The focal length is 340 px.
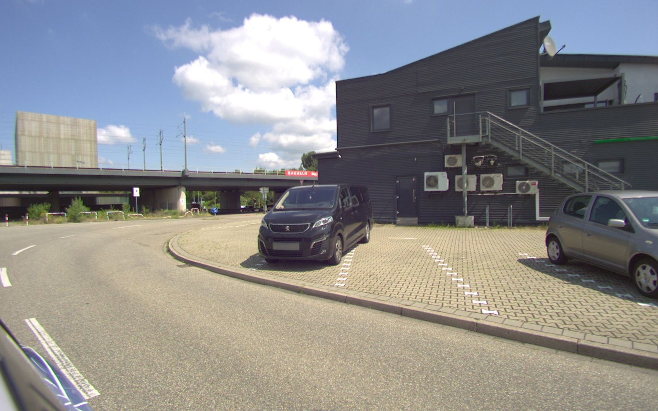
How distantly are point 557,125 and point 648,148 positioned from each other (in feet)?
10.4

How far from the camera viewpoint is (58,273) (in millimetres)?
7837

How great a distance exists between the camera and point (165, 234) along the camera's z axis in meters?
17.7

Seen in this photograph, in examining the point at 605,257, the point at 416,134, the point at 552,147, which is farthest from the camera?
the point at 416,134

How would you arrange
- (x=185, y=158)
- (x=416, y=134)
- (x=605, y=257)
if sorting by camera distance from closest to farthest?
(x=605, y=257) → (x=416, y=134) → (x=185, y=158)

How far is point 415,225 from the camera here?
51.1 feet

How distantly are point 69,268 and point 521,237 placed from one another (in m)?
13.1

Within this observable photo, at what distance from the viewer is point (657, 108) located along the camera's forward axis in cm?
1301

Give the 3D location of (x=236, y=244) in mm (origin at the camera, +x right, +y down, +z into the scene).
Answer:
(-3023, 1332, 11785)

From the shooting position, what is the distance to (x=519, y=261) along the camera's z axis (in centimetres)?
735

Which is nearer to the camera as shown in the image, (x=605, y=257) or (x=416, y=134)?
(x=605, y=257)

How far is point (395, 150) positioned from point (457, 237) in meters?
6.60

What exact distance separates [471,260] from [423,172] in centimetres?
924

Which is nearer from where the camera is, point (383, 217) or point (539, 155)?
point (539, 155)

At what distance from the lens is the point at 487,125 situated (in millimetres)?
15029

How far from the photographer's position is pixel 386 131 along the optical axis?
55.6ft

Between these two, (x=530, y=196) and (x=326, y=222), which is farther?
(x=530, y=196)

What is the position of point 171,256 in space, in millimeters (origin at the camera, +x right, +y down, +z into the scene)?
(-4757, 1567, 10695)

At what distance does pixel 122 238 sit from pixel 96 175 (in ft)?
135

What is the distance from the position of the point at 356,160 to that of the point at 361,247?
822cm

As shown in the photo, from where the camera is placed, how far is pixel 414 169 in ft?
53.9

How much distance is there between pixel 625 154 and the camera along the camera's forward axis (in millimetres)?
13462

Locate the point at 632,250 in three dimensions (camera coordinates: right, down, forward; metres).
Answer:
(4.82, 0.70, 5.34)
